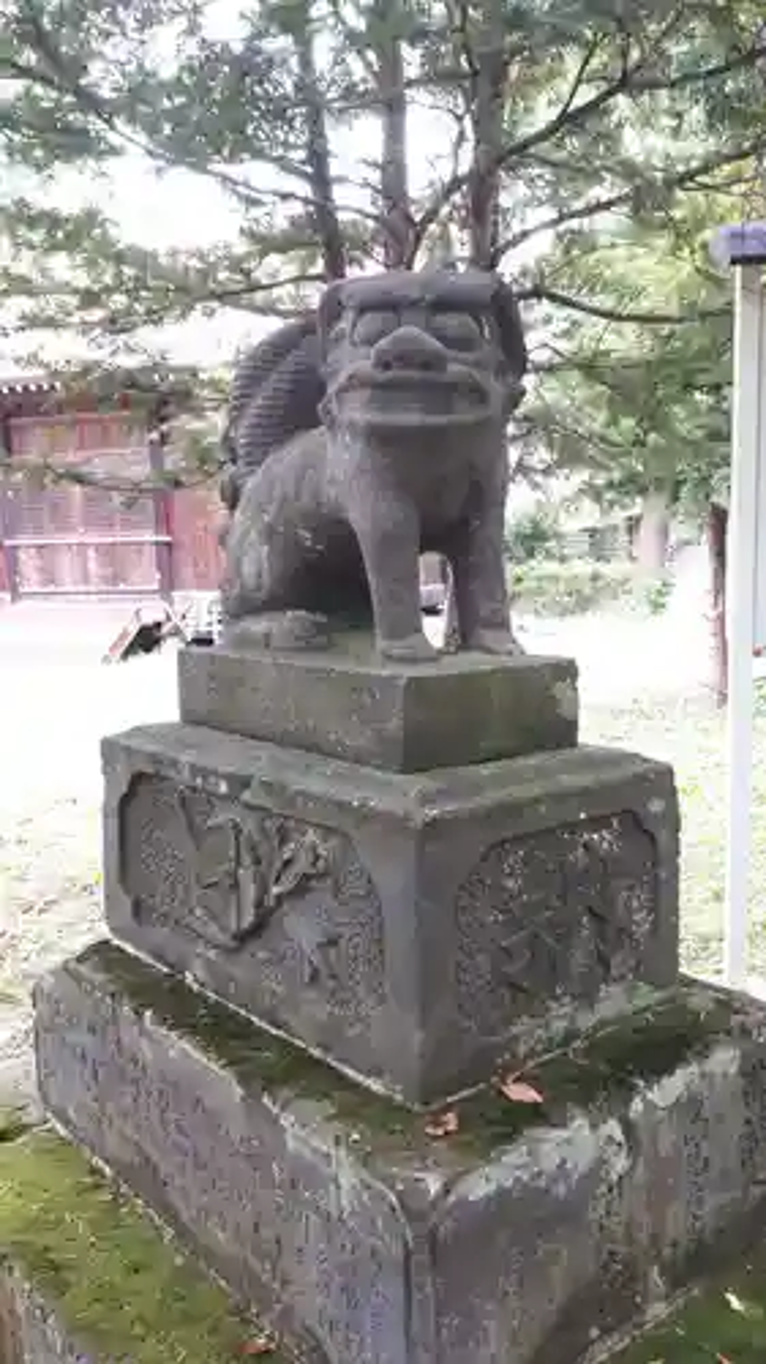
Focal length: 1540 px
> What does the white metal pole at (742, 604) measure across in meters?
0.07
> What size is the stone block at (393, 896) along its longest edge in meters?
0.96
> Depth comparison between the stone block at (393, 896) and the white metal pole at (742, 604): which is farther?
white metal pole
